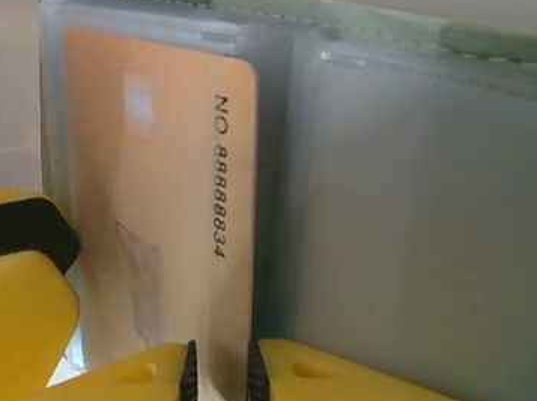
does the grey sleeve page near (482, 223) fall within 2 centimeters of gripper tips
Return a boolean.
False

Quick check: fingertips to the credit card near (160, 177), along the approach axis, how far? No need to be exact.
1 inch from the fingertips.

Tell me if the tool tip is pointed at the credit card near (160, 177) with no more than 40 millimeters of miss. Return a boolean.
True

